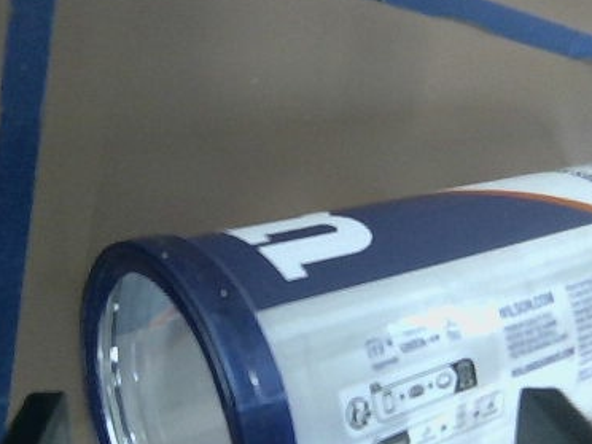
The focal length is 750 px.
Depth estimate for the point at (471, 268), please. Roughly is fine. 17 cm
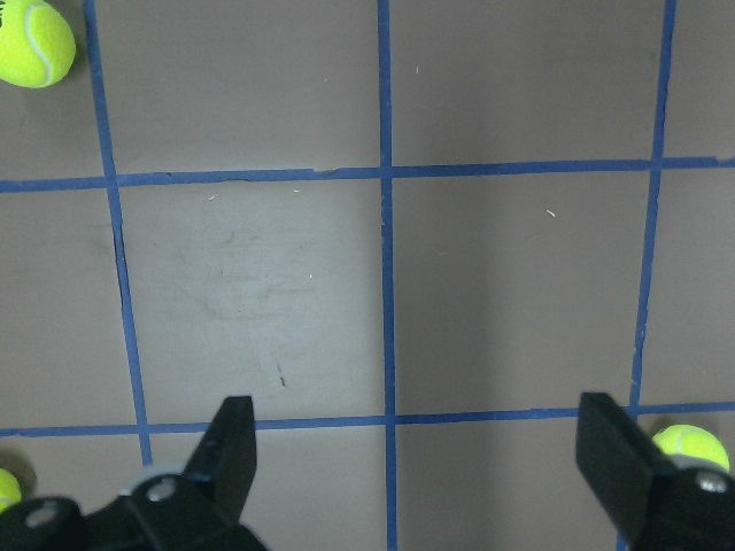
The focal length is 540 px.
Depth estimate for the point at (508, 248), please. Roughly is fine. 50 cm
